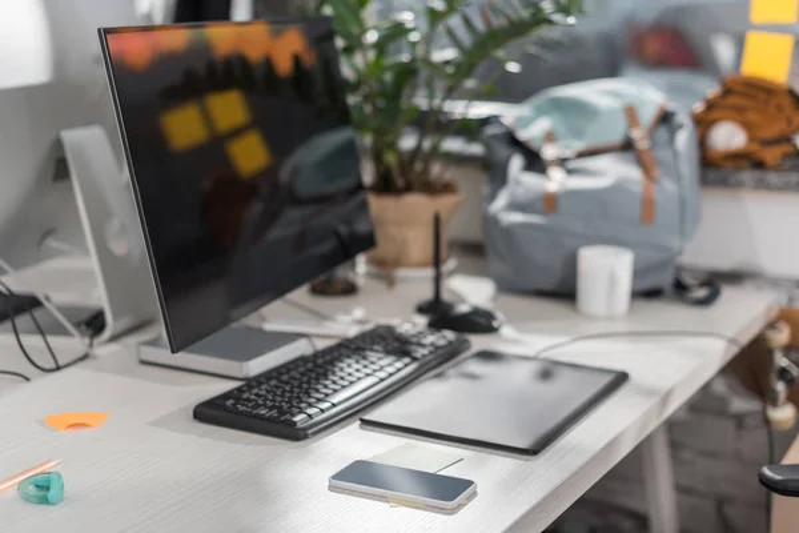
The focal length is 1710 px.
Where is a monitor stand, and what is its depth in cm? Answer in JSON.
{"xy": [109, 232], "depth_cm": 206.9}
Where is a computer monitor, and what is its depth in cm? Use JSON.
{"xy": [236, 161], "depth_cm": 192.3}
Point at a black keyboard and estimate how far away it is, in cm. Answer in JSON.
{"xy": [330, 383], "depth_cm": 187.2}
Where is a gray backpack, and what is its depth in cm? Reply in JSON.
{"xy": [590, 185], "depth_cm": 227.3}
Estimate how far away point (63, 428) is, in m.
1.80
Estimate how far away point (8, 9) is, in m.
1.93
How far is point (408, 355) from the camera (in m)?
1.97
